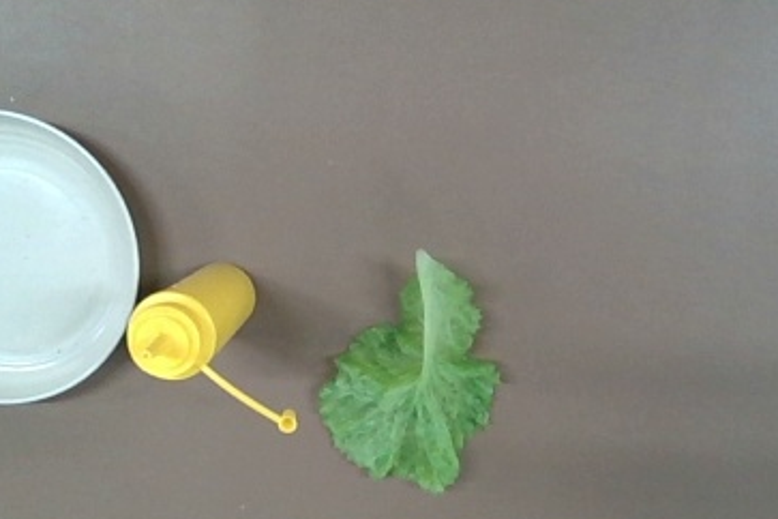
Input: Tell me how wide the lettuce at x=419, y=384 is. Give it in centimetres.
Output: 11
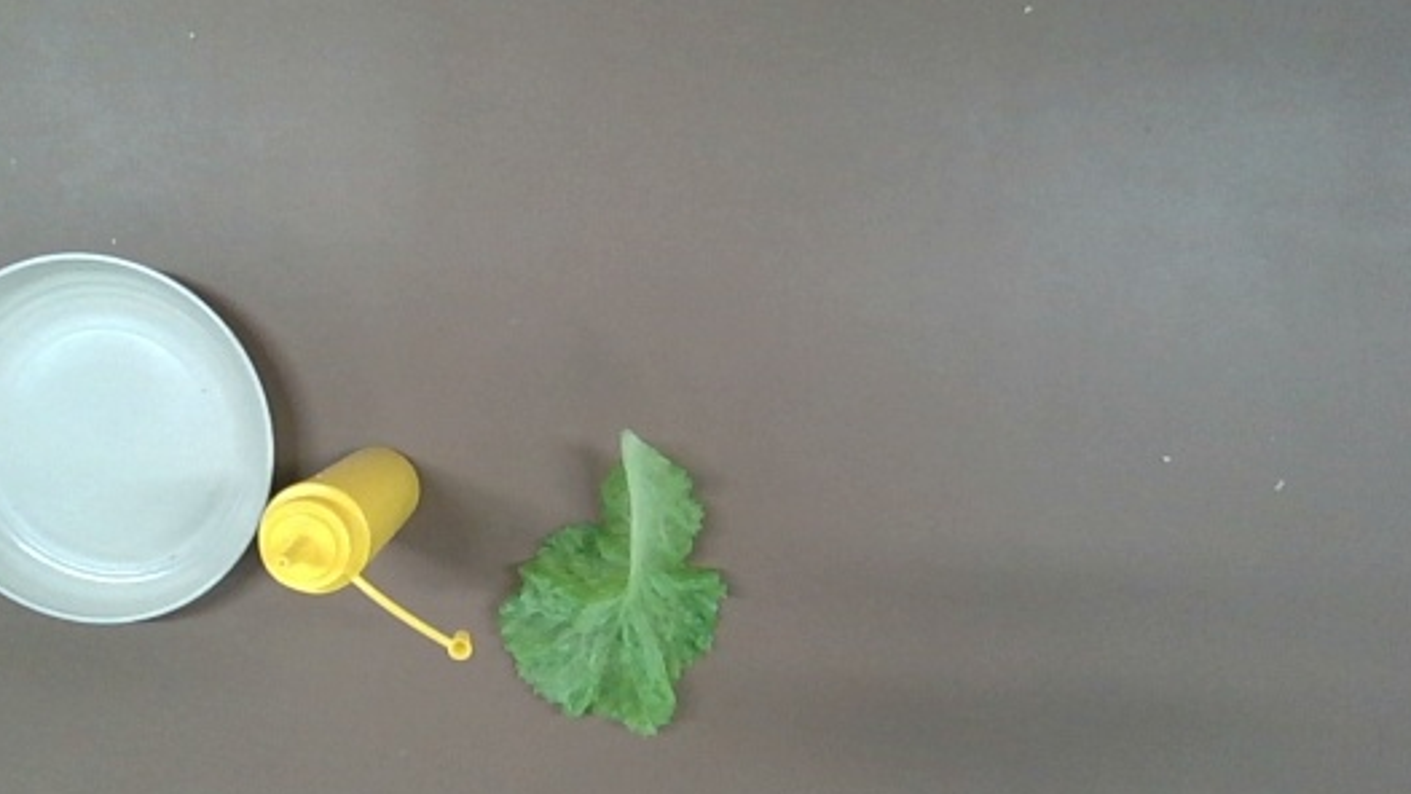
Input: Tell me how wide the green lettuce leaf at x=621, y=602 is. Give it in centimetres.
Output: 11
